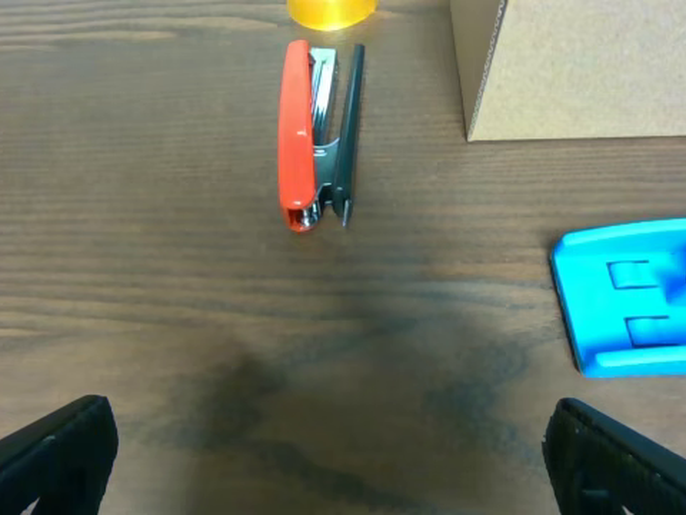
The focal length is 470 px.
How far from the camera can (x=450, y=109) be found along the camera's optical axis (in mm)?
231

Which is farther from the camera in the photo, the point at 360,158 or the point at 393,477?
the point at 360,158

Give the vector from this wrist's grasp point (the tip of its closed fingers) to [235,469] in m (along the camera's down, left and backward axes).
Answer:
(0.041, 0.034, -0.067)

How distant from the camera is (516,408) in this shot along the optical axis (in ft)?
0.549

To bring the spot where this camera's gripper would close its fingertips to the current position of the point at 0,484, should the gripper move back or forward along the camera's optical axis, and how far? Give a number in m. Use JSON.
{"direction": "back", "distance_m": 0.032}

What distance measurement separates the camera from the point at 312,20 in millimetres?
259

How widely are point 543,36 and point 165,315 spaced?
0.586ft

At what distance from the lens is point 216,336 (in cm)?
18.4

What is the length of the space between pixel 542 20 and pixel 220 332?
6.44 inches

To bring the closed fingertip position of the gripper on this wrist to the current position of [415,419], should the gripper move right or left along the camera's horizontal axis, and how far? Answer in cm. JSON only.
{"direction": "right", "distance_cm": 3.0}

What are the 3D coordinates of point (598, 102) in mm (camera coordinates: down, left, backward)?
(-65, -106, -196)

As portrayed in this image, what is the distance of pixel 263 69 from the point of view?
0.823 ft

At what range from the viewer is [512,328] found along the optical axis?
18.0 cm

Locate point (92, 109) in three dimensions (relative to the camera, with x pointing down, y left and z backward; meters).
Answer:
(-0.080, 0.136, -0.245)

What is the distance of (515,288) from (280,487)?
116mm

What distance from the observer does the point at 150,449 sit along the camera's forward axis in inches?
6.53

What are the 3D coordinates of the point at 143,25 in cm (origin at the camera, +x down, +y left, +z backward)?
(-14.0, 12.1, -27.4)

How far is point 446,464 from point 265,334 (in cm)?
8.2

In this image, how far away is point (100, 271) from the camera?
0.200 metres

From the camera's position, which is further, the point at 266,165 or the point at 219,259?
the point at 266,165

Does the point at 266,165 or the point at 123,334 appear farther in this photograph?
the point at 266,165

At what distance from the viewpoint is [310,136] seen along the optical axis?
7.85 inches

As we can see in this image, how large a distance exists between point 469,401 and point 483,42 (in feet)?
0.454

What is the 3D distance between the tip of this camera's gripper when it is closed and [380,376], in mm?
82

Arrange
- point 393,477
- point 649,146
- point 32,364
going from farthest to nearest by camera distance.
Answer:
point 649,146 → point 32,364 → point 393,477

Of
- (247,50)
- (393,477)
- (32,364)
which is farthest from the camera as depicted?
(247,50)

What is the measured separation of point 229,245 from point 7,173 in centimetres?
12.8
